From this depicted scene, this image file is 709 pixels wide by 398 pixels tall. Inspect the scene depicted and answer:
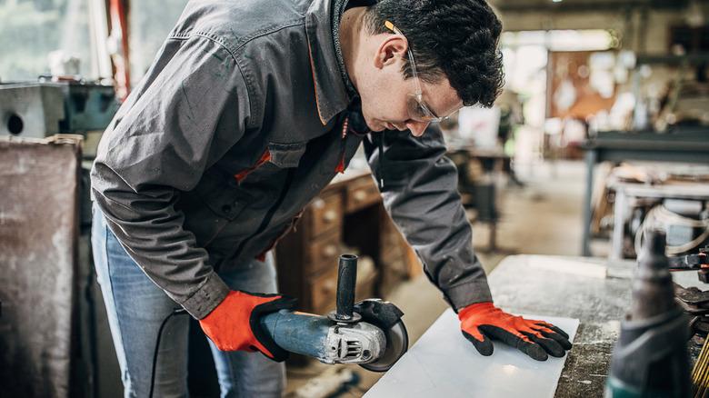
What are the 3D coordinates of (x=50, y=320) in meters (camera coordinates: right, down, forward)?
(-0.79, 0.31, 1.52)

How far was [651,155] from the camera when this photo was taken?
3516 millimetres

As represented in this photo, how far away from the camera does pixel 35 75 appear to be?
230 cm

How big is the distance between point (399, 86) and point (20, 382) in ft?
4.24

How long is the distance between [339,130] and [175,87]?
36cm

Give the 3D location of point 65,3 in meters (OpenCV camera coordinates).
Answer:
(-1.19, -0.81, 2.43)

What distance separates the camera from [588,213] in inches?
136

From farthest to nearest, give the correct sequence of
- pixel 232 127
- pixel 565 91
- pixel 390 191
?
pixel 565 91 → pixel 390 191 → pixel 232 127

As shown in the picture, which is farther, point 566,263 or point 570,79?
point 570,79

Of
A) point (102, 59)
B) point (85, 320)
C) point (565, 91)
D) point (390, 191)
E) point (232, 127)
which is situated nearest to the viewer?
point (232, 127)

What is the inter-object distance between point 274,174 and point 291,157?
0.29 ft

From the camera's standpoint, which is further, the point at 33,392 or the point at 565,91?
the point at 565,91

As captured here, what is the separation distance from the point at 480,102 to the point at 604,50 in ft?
31.4

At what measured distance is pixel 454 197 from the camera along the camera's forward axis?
131cm

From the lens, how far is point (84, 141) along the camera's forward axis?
1729 mm

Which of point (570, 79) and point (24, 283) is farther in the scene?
point (570, 79)

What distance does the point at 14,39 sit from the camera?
7.23ft

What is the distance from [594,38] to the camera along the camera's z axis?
32.2ft

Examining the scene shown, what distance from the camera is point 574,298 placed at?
4.55ft

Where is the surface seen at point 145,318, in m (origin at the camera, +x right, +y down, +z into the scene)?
(-0.40, 0.23, 1.14)

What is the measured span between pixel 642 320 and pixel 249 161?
0.73m

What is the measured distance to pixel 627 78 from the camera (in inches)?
370

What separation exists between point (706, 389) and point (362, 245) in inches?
106
